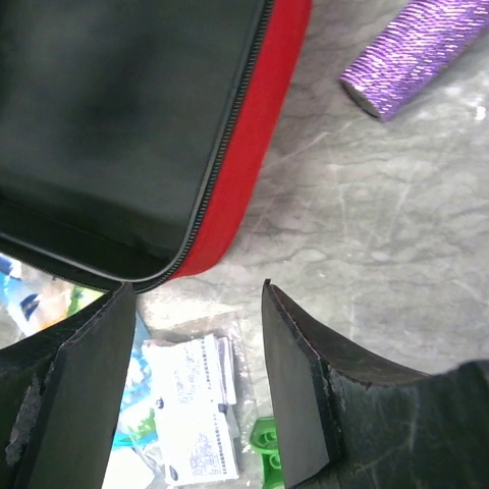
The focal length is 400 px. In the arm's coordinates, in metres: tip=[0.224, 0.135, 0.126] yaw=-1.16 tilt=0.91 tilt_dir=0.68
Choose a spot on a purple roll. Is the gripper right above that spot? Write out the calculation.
Purple roll: pixel (431, 31)
Going straight down, the gripper lands at: (262, 269)
Gap right in the image ≈ 0.092 m
Gap up in the image ≈ 0.124 m
Image right, in the arm's axes = (cos(yaw), sin(yaw)) = (cos(-1.16), sin(-1.16)) = (0.399, -0.917)
Image up, in the arm's axes = (-sin(yaw), cos(yaw)) = (0.917, 0.399)
Move = gap right · image right + gap up · image up = 0.092 · (0.399, -0.917) + 0.124 · (0.917, 0.399) = (0.150, -0.035) m
Target = tip + move = (0.224, 0.135) + (0.150, -0.035) = (0.374, 0.100) m
Distance to move = √(0.150² + (-0.035)²) = 0.154 m
Lined up (within 0.02 m)? 0.154 ≥ 0.02, so no
